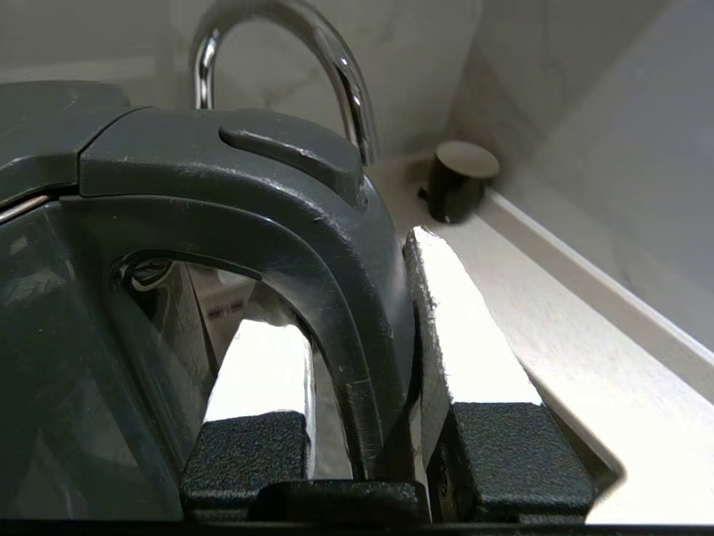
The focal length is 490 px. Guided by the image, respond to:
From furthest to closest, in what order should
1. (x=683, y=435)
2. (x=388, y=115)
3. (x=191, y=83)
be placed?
(x=388, y=115), (x=683, y=435), (x=191, y=83)

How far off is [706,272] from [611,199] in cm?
12.5

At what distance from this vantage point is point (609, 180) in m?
0.602

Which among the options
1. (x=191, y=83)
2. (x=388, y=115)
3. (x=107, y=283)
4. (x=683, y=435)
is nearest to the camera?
(x=107, y=283)

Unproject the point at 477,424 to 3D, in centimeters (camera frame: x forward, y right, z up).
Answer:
(7.0, 1.7, -2.2)

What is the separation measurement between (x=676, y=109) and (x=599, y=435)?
0.343 meters

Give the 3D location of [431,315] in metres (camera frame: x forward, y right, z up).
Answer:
(0.089, 0.013, -0.008)

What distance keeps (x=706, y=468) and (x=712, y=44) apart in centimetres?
41.0

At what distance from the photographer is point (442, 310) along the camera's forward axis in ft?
0.294

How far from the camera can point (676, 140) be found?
1.751 ft

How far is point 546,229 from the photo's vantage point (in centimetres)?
69.1

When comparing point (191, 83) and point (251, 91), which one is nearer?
point (191, 83)

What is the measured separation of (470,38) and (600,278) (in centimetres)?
36.6

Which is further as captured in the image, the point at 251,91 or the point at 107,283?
the point at 251,91

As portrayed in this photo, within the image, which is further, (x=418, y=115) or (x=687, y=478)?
(x=418, y=115)

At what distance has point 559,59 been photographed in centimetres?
60.2

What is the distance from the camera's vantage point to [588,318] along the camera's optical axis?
0.636m

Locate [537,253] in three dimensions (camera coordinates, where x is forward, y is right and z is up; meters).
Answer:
(0.699, 0.249, 0.020)

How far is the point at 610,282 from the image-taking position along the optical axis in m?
0.634

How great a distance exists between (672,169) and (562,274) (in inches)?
7.23

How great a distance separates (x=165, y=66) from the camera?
462mm

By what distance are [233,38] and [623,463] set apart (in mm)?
574

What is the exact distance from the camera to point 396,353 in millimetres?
86
